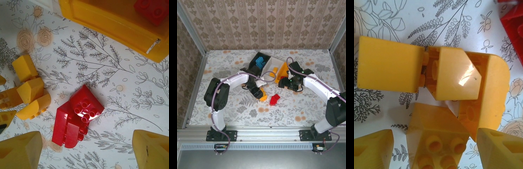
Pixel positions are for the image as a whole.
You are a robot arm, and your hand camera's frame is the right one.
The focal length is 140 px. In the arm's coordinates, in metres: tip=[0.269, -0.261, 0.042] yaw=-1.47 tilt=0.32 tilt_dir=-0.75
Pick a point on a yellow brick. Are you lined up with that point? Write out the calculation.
Yellow brick: pixel (436, 138)
Going straight down, the gripper lands at: (435, 135)
Offset right in the image ≈ -0.002 m
Offset up in the image ≈ 0.007 m (measured parallel to the ground, though from here the point appears below the landing spot)
Image right, in the arm's axes = (cos(yaw), sin(yaw)) = (cos(-1.47), sin(-1.47)) = (0.101, -0.995)
Image up, in the arm's axes = (-sin(yaw), cos(yaw)) = (0.995, 0.101)
Move = offset right × image right + offset up × image up = -0.002 × (0.101, -0.995) + 0.007 × (0.995, 0.101) = (0.007, 0.003) m
New position = tip + move = (0.269, -0.261) + (0.007, 0.003) = (0.276, -0.258) m
Distance to move = √(0.007² + 0.003²) = 0.008 m
Lined up (within 0.02 m)? 0.008 < 0.02, so yes
